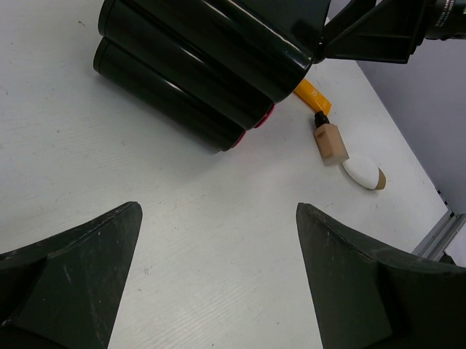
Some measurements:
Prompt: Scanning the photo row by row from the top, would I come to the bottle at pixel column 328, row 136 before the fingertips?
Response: Yes

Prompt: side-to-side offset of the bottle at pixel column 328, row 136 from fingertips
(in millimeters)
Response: 175 mm to the right

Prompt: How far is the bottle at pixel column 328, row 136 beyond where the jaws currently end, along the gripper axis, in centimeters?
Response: Approximately 28.2 cm

